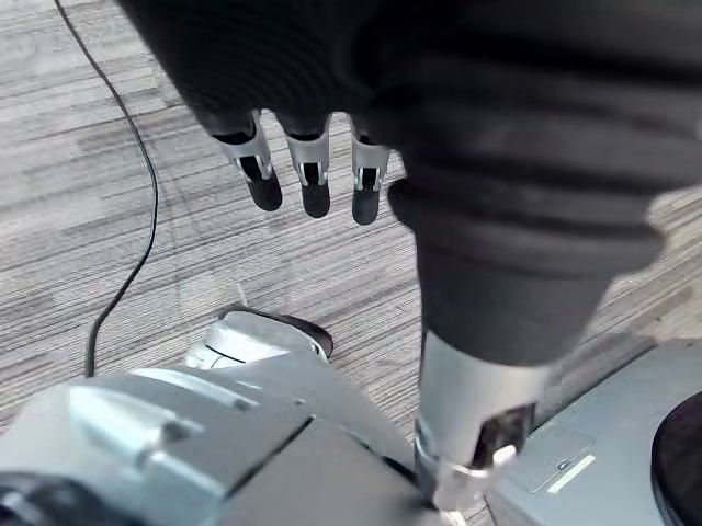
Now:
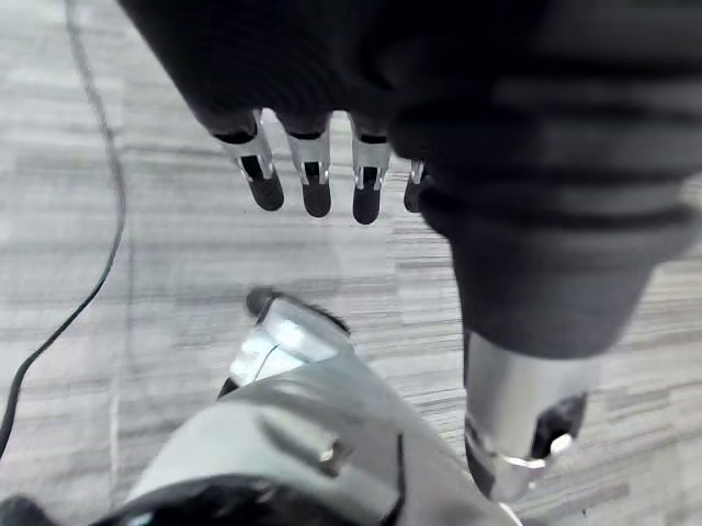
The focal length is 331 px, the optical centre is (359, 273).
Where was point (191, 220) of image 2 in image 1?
hidden
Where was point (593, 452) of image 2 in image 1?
[654, 268]
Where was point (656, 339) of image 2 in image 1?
hidden
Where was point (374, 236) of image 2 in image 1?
hidden
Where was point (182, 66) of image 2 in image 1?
on the gripper
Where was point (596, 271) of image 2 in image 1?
on the gripper
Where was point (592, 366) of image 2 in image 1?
on the gripper
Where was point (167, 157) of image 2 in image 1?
hidden
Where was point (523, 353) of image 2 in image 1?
on the gripper
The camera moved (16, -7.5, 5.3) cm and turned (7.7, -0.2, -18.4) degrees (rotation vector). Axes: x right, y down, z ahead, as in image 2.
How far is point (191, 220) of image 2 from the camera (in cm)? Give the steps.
In image 1: hidden, so can't triangulate
Depth ≈ 55.2 cm
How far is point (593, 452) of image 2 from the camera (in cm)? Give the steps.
In image 1: (654, 268)
Lens distortion: small
With the camera's turn undone = (654, 268) rotated by (-7.7, 0.2, 18.4) degrees = (643, 409)
Disparity in x = 643 - 593 = 50 px
Pixels from centre = 643 - 359 = 284 px
Depth = (focal length * move right - pixels from centre * move ahead) / disparity = (331 * 16 - 284 * 5.3) / 50 = (5296 - 1505.2) / 50 = 3790.8 / 50 = 75.8 cm
